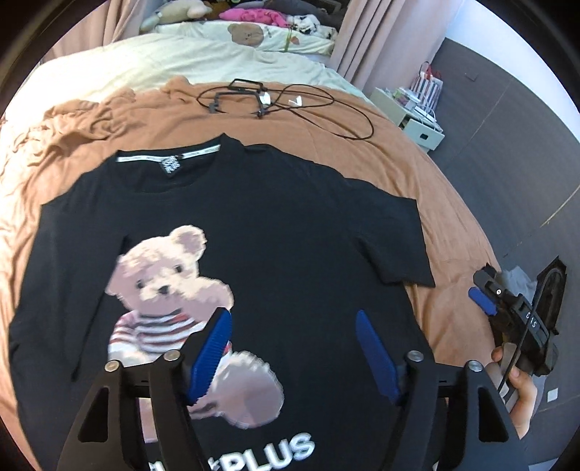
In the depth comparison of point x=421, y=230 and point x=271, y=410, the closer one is point x=271, y=410.
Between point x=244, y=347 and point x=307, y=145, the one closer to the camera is point x=244, y=347.
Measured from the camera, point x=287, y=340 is 20.9 cm away.
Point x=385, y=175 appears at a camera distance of 40.8 cm.
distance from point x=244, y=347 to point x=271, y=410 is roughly 6.8 cm
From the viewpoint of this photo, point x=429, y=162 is 50.8 cm away.
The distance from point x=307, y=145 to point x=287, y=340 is 32.0 cm.
